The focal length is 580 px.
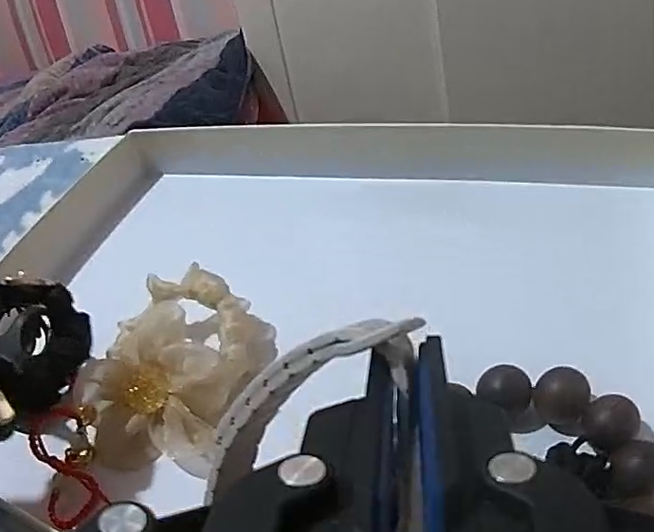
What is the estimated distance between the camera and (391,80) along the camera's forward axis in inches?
39.49

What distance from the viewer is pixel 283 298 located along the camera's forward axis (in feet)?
0.852

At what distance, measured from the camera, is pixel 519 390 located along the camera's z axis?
0.585 feet

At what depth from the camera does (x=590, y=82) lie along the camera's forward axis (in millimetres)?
880

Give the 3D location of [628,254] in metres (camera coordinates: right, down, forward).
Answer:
(0.131, -0.003, 0.231)

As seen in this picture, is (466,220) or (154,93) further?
(154,93)

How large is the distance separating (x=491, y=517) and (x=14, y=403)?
0.184 m

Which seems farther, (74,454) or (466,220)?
(466,220)

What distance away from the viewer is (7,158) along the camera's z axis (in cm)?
45.7

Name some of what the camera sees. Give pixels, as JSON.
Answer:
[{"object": "watch", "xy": [305, 359]}, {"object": "brown bead bracelet", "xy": [578, 406]}, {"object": "red cord", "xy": [66, 481]}]

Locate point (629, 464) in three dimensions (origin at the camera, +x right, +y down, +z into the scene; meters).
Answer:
(0.085, 0.060, 0.145)

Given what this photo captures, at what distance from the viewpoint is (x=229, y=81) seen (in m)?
1.119

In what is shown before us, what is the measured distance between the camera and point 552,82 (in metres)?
0.904

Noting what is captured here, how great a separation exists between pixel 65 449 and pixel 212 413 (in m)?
0.067

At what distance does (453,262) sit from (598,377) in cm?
8.7

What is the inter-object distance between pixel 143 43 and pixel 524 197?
70.57 inches

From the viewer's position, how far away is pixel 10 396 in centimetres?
19.2

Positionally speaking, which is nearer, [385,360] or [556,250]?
[385,360]
